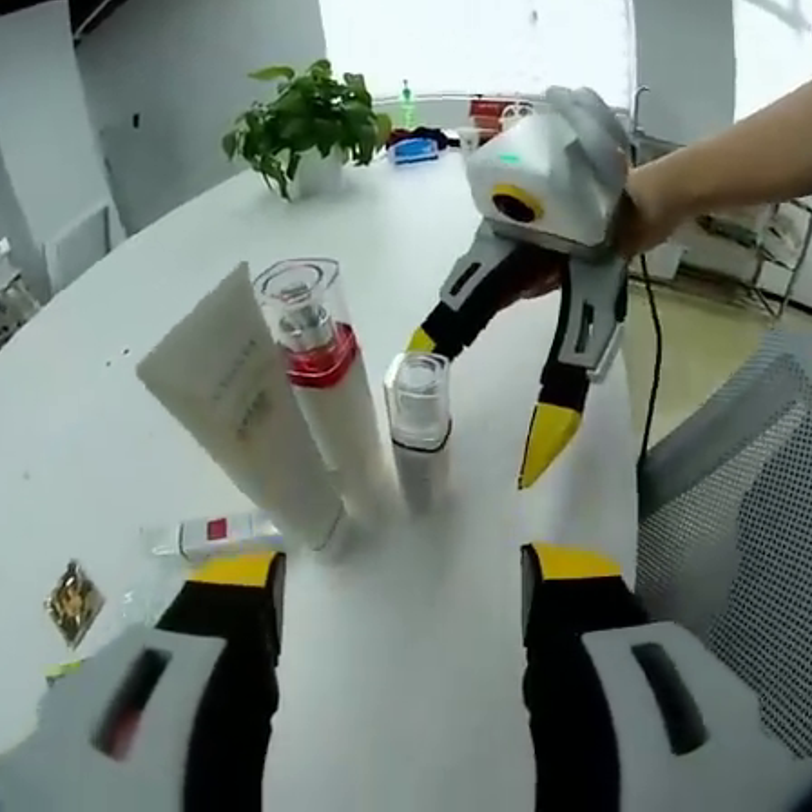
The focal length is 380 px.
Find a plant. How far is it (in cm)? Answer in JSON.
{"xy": [321, 113], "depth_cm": 66.3}
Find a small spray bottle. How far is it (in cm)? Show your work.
Location: (417, 376)
Endpoints: (390, 434), (449, 432)
Span in pixels = √((449 − 390)² + (434 − 432)²) = 59 px
Real span ≈ 3.0 cm
Distance from the camera = focal length × real span / span in pixels = 380 × 3.0 / 59 = 19.3 cm
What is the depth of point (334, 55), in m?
1.710
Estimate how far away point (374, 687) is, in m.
0.166
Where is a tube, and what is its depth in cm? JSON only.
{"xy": [212, 372], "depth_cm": 11.7}
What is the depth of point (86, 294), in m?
0.648
